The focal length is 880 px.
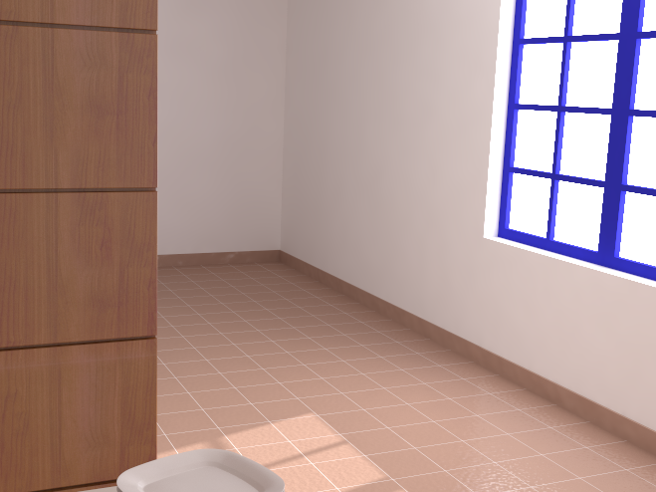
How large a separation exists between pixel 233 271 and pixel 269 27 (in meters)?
2.02

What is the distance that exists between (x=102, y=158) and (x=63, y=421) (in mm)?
699

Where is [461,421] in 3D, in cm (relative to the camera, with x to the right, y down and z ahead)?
(61, 81, 405)

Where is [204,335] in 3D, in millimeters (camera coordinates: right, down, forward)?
(-741, 535, 5289)

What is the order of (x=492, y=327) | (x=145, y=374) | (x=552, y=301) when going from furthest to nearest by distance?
1. (x=492, y=327)
2. (x=552, y=301)
3. (x=145, y=374)

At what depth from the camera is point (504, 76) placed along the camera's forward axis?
474cm

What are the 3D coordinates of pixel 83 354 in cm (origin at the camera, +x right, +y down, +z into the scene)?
(-64, 28, 231)

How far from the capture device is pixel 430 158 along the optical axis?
5.34 metres

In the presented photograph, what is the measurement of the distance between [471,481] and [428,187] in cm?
233

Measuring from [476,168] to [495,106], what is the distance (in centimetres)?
37

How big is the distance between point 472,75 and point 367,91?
49.7 inches

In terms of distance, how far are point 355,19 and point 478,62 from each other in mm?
1571

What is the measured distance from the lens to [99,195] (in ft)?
7.39

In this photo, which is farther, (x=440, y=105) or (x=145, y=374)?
(x=440, y=105)

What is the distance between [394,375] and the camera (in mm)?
4670

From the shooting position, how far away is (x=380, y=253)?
19.6ft

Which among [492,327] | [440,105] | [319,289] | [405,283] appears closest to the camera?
[492,327]

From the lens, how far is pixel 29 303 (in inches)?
87.6

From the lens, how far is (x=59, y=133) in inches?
86.0

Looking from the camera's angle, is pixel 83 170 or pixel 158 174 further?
pixel 158 174

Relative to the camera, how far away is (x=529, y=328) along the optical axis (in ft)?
14.9

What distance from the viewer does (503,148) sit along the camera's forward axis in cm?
482

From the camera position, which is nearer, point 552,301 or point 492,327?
point 552,301
